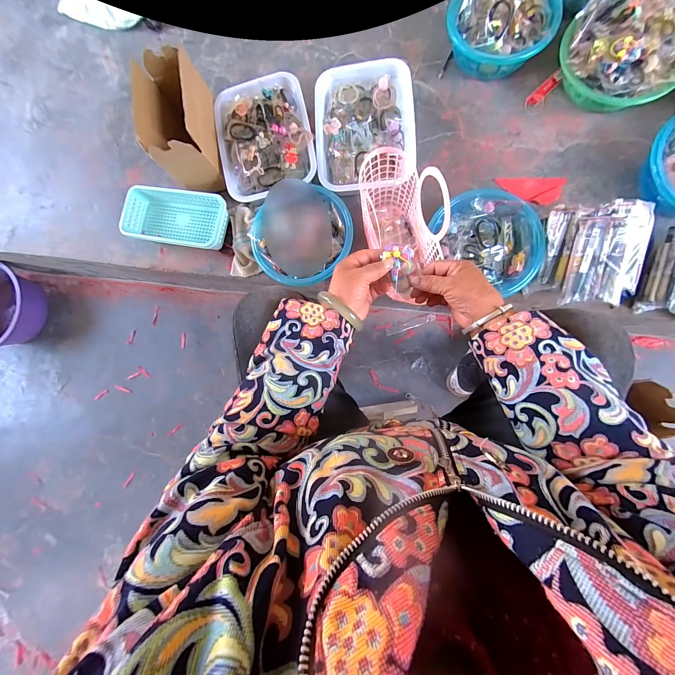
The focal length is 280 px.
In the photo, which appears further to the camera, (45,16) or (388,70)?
(45,16)

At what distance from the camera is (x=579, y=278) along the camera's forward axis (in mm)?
537

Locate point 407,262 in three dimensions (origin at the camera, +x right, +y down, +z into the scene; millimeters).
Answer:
(97, -103, 391)

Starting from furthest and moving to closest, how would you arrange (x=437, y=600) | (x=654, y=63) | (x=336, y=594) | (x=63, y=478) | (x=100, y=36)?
(x=63, y=478), (x=100, y=36), (x=654, y=63), (x=437, y=600), (x=336, y=594)

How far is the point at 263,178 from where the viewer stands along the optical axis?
63.3cm

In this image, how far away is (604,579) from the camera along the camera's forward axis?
0.113 metres

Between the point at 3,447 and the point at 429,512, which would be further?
the point at 3,447

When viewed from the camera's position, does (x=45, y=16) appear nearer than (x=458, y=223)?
No

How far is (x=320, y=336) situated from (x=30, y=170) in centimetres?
108.5

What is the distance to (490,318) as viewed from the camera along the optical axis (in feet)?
1.108

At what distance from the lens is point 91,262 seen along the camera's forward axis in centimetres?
75.7

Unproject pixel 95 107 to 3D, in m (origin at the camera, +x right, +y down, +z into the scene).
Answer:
(-0.675, -0.642, 0.790)

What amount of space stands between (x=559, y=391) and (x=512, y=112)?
0.711 meters

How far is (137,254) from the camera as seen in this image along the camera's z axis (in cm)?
74.7

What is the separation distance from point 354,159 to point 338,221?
14.1cm

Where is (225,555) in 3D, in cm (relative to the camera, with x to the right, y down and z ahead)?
(-6.7, 12.9, 16.8)

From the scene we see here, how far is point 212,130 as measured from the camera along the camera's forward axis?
2.116ft

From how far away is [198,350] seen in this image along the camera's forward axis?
0.910 m

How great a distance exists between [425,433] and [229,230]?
664 millimetres

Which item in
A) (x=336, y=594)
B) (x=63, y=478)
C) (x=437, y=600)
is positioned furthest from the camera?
(x=63, y=478)

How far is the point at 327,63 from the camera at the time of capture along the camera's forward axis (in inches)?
28.75

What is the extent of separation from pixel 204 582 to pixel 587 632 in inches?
6.91

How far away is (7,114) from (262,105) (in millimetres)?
829
